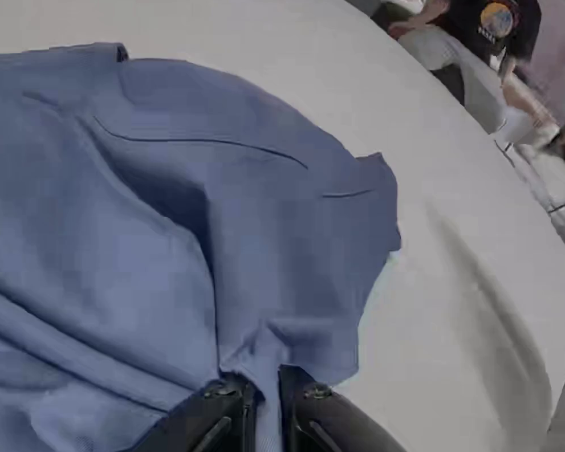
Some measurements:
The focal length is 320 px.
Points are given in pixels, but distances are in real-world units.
[request] What is the distance between the point at (x=543, y=190) and the point at (x=563, y=233), measured point to point? Tell me briefly.
[reply] Just about 0.55 meters.
[request] Depth to the point at (x=426, y=15), please. Tell me briefly.
[reply] Around 1.24 meters.
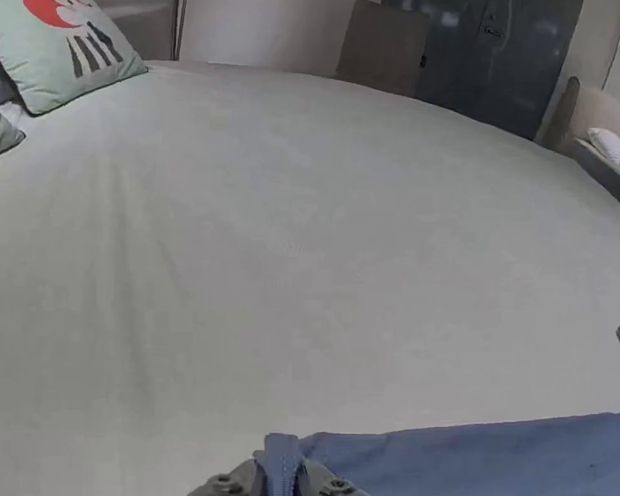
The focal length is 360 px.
[request] What is the distance between the point at (x=479, y=89) and the point at (x=529, y=286), measured point to point? Tell me briefly.
[reply] Just about 2.68 meters.
[request] Depth to the point at (x=529, y=286), please. Tell me briefly.
[reply] Around 0.34 meters.
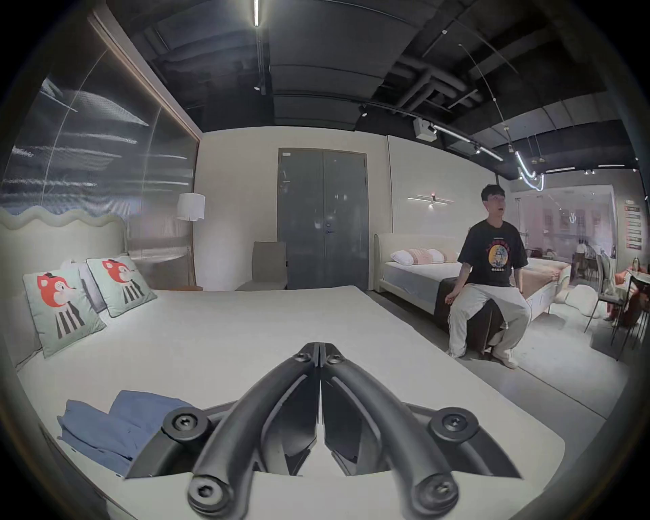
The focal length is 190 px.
[request] What is the distance between the point at (x=209, y=199) and the point at (x=186, y=370), measured point to point? Tell me briefly.
[reply] Just about 2.87 meters.
[request] Depth to the point at (x=393, y=150), please. Tell me briefly.
[reply] Around 2.98 meters.
